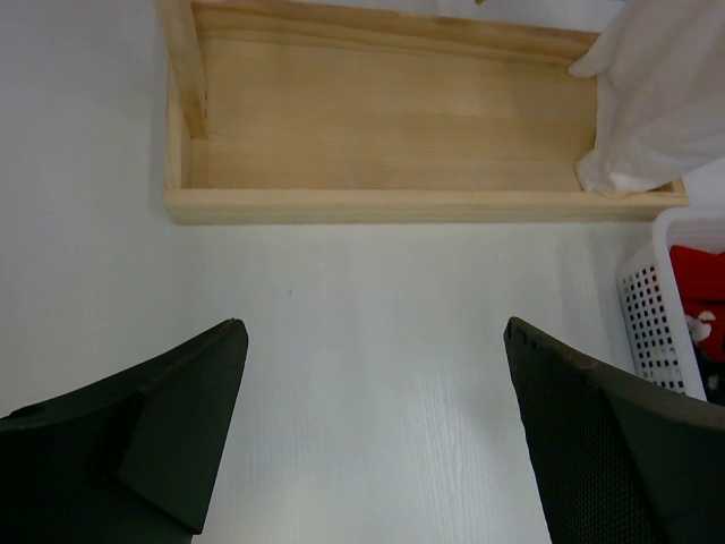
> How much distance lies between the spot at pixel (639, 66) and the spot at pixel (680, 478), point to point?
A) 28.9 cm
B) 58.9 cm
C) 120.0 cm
B
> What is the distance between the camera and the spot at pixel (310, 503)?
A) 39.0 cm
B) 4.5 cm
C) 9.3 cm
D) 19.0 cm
A
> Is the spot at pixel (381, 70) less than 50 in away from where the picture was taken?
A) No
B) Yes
B
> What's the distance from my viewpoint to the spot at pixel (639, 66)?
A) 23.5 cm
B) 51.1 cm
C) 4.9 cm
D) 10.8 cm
B
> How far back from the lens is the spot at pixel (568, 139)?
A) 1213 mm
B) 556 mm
B
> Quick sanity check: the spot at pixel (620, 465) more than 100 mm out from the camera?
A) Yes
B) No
B
